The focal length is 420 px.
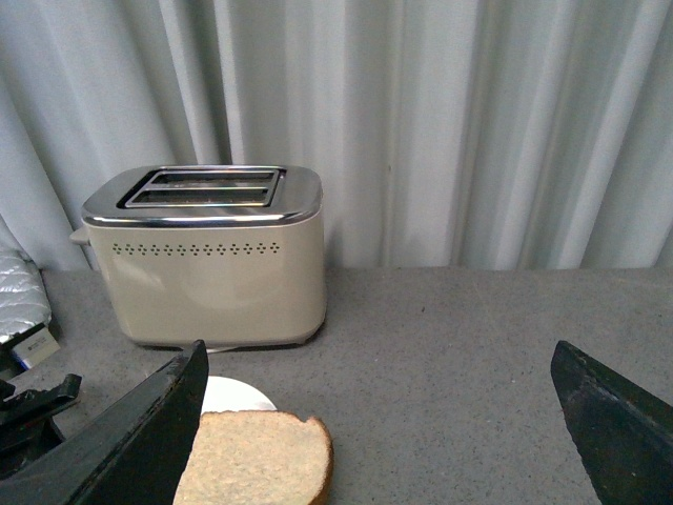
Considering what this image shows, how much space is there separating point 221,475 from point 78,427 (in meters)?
0.18

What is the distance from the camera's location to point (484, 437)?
0.40 metres

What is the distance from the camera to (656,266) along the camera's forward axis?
668mm

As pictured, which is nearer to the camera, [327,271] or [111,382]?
[111,382]

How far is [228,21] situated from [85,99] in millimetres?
210

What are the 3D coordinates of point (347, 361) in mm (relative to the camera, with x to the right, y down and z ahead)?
(12, 121, 488)

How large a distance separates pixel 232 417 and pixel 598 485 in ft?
1.19

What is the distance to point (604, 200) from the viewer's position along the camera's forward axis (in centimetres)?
62.7

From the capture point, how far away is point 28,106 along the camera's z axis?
0.57 meters

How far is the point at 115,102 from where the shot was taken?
0.53 meters

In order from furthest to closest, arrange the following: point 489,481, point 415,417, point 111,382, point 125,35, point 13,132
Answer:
1. point 13,132
2. point 125,35
3. point 111,382
4. point 415,417
5. point 489,481

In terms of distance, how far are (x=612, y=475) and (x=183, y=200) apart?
0.44m

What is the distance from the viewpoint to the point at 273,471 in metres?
0.34

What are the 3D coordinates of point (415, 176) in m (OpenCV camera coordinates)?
(0.117, -0.121, 0.625)

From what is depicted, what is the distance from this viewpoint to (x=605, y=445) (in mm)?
82

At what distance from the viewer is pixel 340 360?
0.49m

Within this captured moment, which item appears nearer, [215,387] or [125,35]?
[215,387]

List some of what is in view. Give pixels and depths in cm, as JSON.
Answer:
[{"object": "curtain", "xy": [473, 125], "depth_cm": 58.0}]
